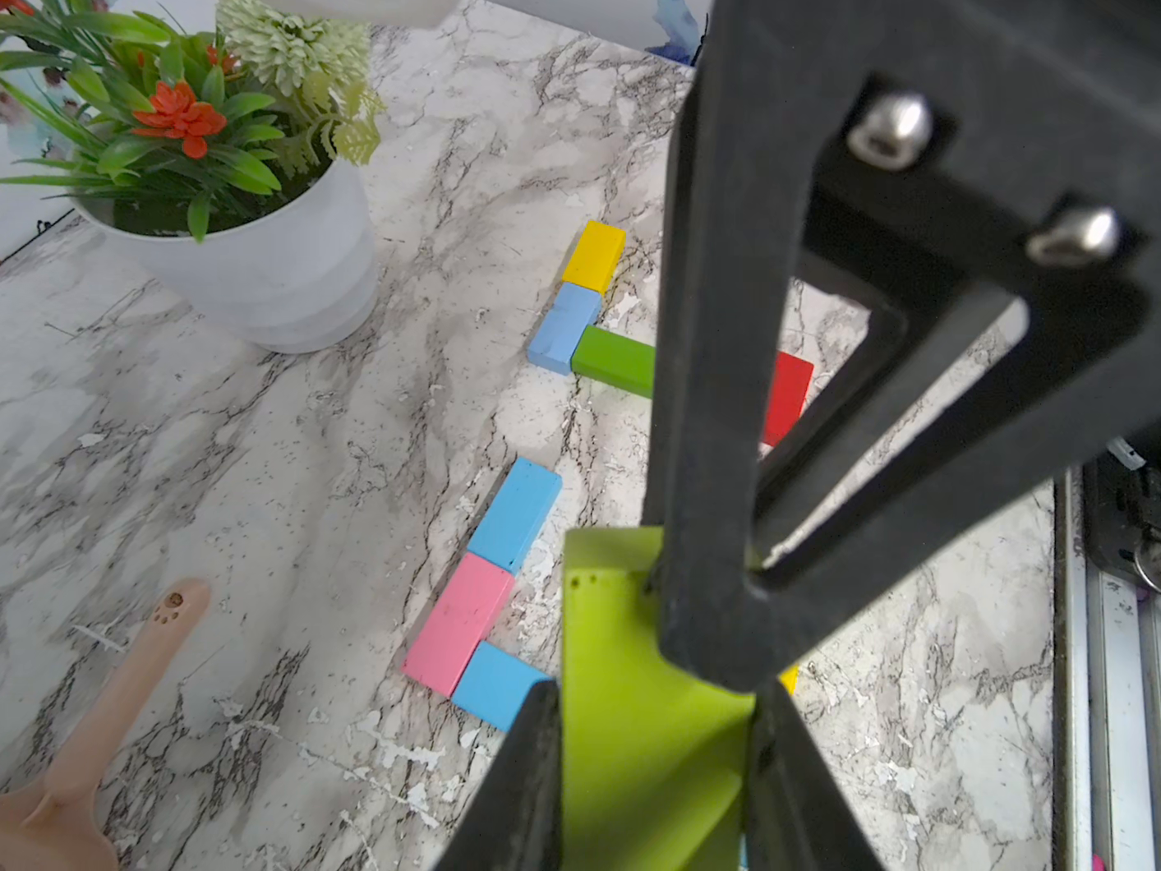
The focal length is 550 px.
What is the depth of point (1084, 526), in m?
0.35
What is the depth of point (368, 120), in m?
0.26
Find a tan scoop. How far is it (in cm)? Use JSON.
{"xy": [32, 830], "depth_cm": 23.1}
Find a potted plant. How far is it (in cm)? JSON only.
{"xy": [202, 139], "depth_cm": 24.4}
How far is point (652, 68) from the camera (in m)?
0.55
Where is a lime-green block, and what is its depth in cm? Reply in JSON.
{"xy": [651, 727], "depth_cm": 8.0}
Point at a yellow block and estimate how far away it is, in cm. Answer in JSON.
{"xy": [591, 269], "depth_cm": 40.1}
